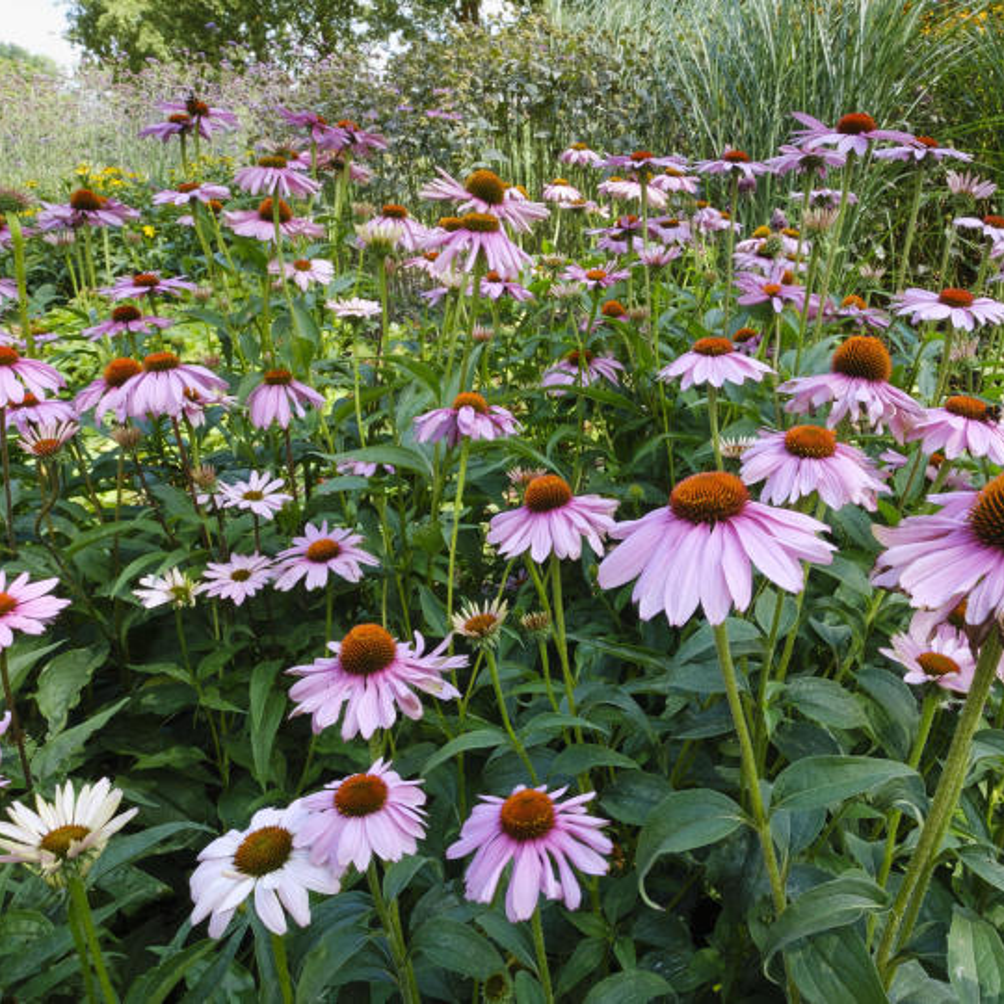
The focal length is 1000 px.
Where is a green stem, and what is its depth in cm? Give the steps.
Pixel: (941, 804)
Endpoints: (885, 967), (997, 640)
Size in the image = √((997 - 885)² + (967 - 640)²) = 346 px
True size ≈ 14.0 cm
Distance = focal length · true size / size in the image = 1000 · 14.0 / 346 = 40.5 cm
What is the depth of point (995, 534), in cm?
37.1
